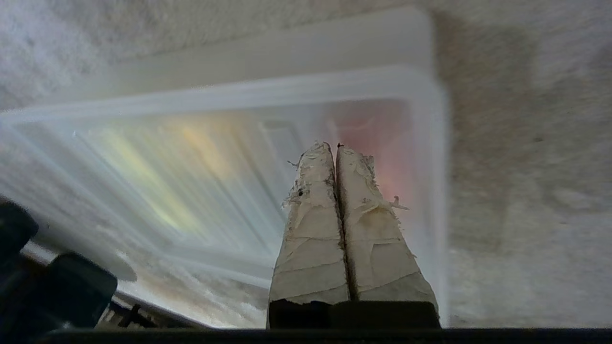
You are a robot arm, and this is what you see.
What's the additional depth of point (513, 210) compared with point (589, 34)? Roughly is fine. Reply in plain English.
=> Looks like 79 mm.
Is point (451, 123) less than 330 mm from the camera?
=> yes
If you measured straight from point (451, 123) to point (587, 245) with a ruler, what would you get? Roughly is fine. Reply in plain English.
=> Looks like 132 mm.
Do you think point (450, 306) or point (527, 287) is closer to the camera? Reply in plain English.
=> It looks like point (527, 287) is nearer.
Under 200 mm from the camera, point (450, 252)?
=> no
From the camera, how far is point (587, 245)? Roughly is fine. Reply in plain English.
=> It's 205 mm away.
